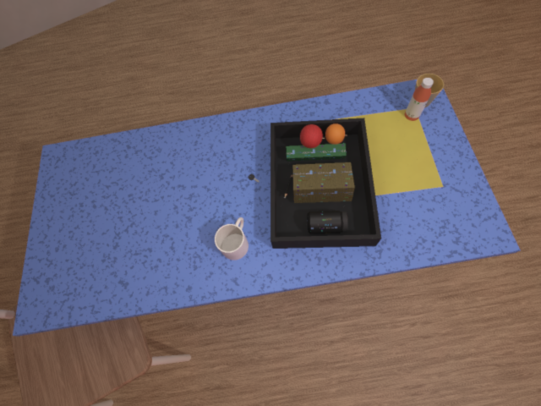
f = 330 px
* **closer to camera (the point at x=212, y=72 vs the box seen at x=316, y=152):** the box seen at x=316, y=152
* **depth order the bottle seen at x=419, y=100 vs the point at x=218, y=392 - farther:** the point at x=218, y=392
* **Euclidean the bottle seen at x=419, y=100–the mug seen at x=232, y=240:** 72.5 cm
